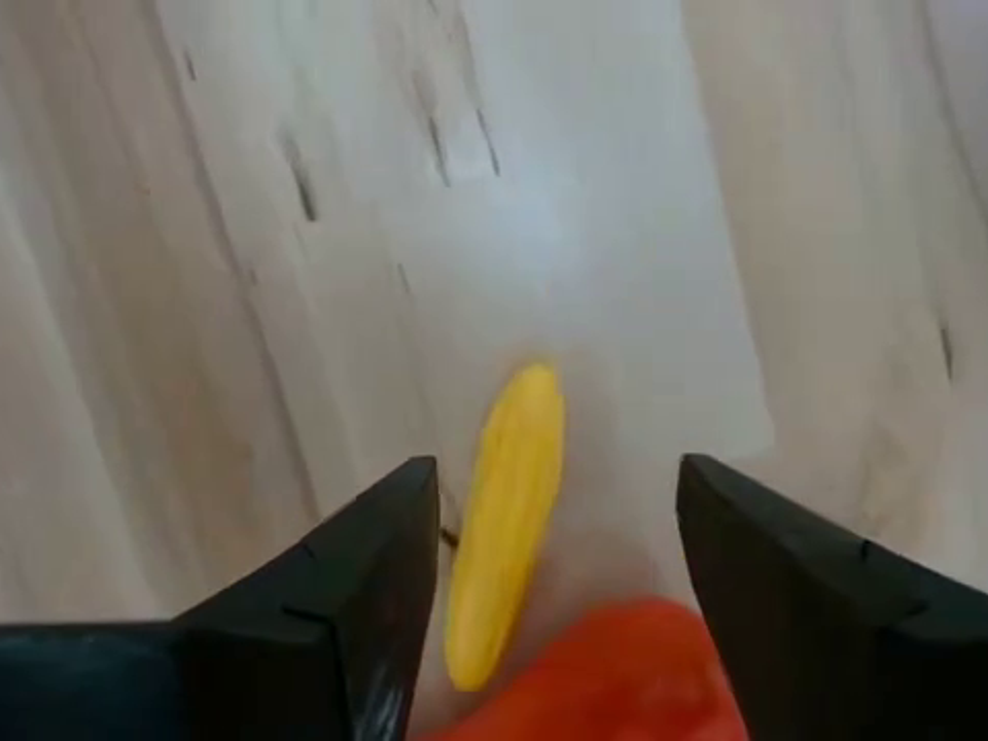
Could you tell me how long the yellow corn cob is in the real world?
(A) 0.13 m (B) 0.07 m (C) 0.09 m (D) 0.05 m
(B) 0.07 m
